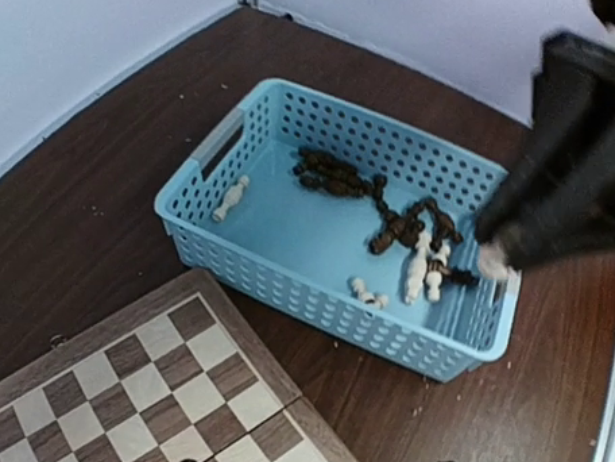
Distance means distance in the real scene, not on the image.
distance from the spot at pixel x=526, y=14 to the spot at pixel x=385, y=219	16 inches
d(the spot at pixel x=147, y=146, the spot at pixel x=511, y=115)	21 inches
the spot at pixel x=511, y=115 distance from viewpoint	26 inches
the spot at pixel x=136, y=403 ↔ the spot at pixel x=503, y=126 distance	23 inches
the spot at pixel x=385, y=219 camera distance	18 inches
depth at the spot at pixel x=136, y=403	12 inches
range delta the spot at pixel x=503, y=126 minus the spot at pixel x=147, y=146	4 inches
